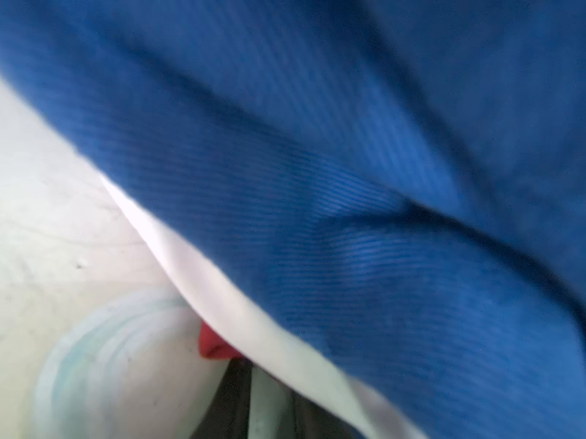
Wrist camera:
Estimate the distance from the camera to the red glimpse at column 210, row 344. No need to be exact.
approx. 8 cm
What depth would a depth sensor at the camera report for the spot at pixel column 140, row 312? No need to be exact.
approx. 7 cm
The spot at pixel column 198, row 397 is how far from the camera? No need to be exact.
approx. 8 cm
I'd like the distance from the camera to the spot at pixel column 220, row 390. No need to be exact.
approx. 7 cm
